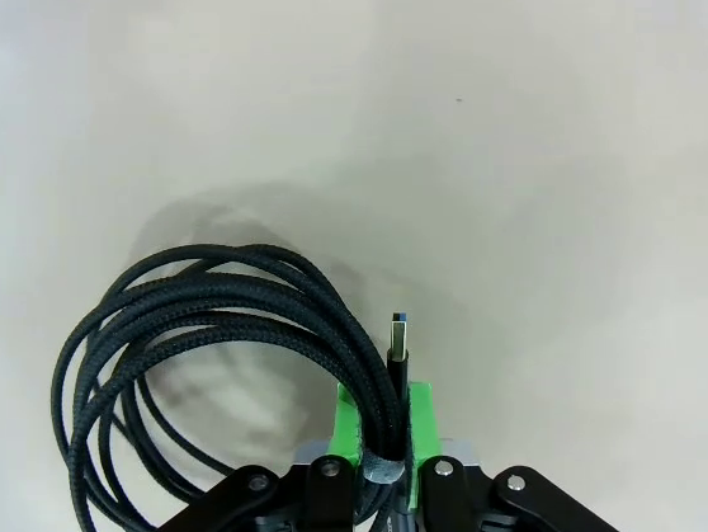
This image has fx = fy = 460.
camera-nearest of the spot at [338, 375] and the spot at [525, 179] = the spot at [338, 375]
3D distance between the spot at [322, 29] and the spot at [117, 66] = 8 centimetres
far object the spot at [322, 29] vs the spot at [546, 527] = the spot at [322, 29]
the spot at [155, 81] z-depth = 14 centimetres
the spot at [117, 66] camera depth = 14 centimetres
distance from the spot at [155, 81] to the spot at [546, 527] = 17 centimetres
